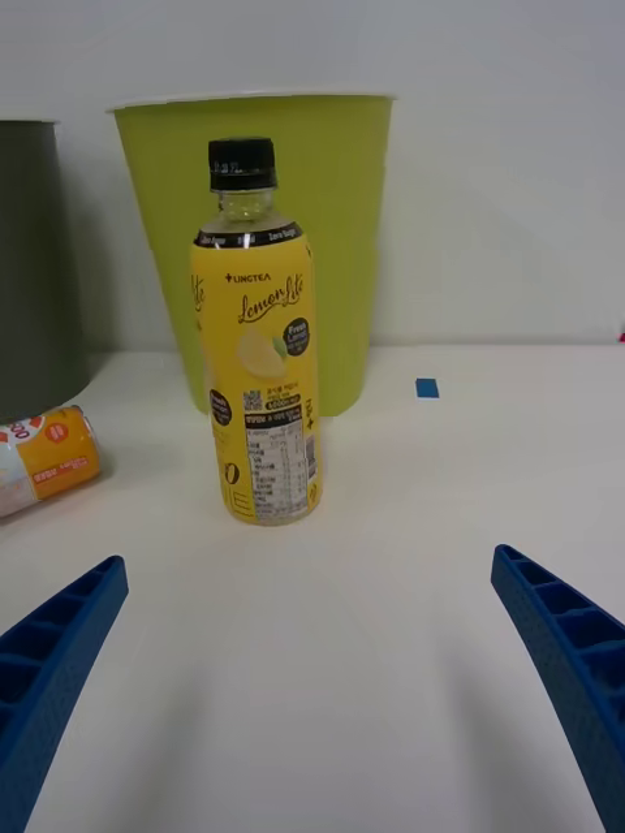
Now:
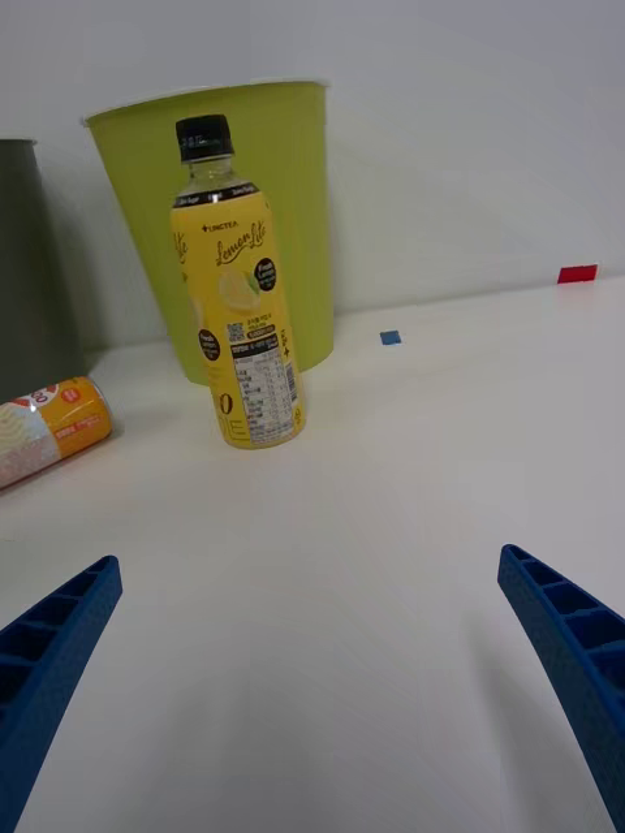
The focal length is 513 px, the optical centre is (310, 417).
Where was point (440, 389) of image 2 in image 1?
[481, 473]
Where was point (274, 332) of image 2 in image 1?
[298, 403]
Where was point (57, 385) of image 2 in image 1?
[44, 417]
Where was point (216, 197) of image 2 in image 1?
[248, 240]
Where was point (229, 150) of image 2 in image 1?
[271, 182]
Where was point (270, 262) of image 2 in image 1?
[304, 322]
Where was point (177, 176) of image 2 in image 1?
[208, 191]
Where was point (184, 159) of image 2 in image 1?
[214, 187]
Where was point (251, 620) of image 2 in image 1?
[224, 811]
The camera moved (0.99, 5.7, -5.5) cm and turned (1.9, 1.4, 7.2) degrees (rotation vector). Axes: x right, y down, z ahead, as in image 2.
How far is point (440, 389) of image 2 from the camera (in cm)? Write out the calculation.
In image 1: (481, 473)
Lens distortion: small
Without the rotation = (481, 473) rotated by (-1.9, -1.4, -7.2) degrees = (474, 469)
Disparity in y = 469 − 389 = 80 px
Pixels from centre = 469 − 417 = 52 px
Depth = (focal length × move down − pixels from centre × move ahead) ÷ disparity = (513 × 5.7 − 52 × (-5.5)) ÷ 80 = (2924.1 − (-286)) ÷ 80 = 3210.1 ÷ 80 = 40.1 cm
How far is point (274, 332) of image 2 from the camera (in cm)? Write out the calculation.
In image 1: (298, 403)
Lens distortion: small
Without the rotation = (298, 403) rotated by (-1.9, -1.4, -7.2) degrees = (285, 422)
Disparity in y = 422 − 332 = 90 px
Pixels from centre = 422 − 417 = 5 px
Depth = (focal length × move down − pixels from centre × move ahead) ÷ disparity = (513 × 5.7 − 5 × (-5.5)) ÷ 90 = (2924.1 − (-27.5)) ÷ 90 = 2951.6 ÷ 90 = 32.8 cm
